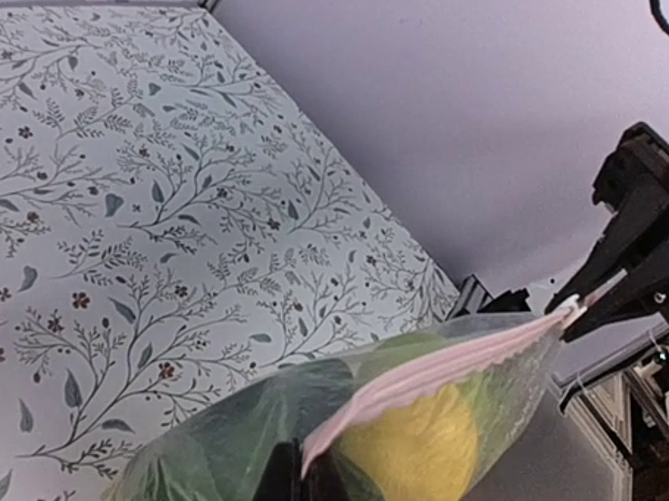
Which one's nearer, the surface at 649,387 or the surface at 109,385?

the surface at 109,385

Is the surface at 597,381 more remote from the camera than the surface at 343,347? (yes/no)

yes

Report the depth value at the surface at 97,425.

about 343 mm

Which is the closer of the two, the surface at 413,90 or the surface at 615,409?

the surface at 413,90

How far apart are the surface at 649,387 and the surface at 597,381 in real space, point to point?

about 531 mm

